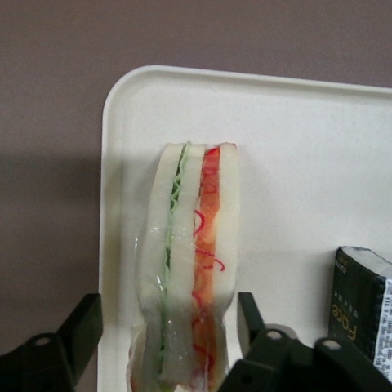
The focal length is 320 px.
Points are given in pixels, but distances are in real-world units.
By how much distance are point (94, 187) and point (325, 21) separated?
0.635ft

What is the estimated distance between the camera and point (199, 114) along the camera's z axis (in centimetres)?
21.7

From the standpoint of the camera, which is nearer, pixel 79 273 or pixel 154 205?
pixel 154 205

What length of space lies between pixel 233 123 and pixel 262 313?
143 millimetres

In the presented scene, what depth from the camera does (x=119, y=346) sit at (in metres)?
0.24

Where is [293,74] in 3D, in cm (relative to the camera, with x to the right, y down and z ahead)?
(6.7, -8.3, 21.3)

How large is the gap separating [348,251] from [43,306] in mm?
227

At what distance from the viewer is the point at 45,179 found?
227 mm

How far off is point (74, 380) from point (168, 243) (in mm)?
65

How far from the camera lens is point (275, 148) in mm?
219

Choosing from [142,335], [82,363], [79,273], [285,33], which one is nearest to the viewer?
[82,363]

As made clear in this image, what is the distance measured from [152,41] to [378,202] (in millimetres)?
194

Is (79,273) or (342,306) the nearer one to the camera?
(342,306)

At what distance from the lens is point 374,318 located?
0.17m

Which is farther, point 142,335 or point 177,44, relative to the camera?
point 177,44

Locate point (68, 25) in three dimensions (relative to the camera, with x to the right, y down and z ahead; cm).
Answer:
(-8.3, -11.1, 21.0)

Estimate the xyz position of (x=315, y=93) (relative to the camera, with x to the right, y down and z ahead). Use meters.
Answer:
(0.082, -0.070, 0.213)

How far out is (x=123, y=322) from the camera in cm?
23.9

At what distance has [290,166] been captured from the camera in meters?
0.22

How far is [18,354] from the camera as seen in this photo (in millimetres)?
105

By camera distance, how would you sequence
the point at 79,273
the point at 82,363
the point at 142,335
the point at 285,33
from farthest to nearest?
the point at 79,273 → the point at 285,33 → the point at 142,335 → the point at 82,363

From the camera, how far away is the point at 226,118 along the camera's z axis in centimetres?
21.7

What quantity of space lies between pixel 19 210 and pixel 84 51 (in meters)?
0.12
